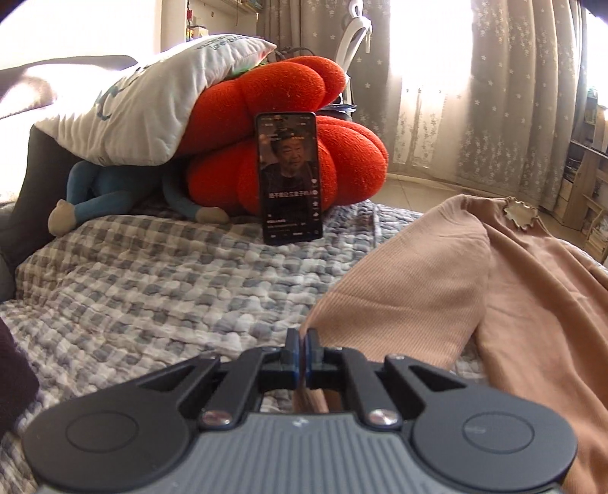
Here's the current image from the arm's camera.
Side to side, the width of the phone is about 76 mm.
The phone near x=288, y=155 and the grey-and-white checked quilted bedspread near x=125, y=297 are 250 mm apart.
The distance between the lens and the phone is 326 mm.
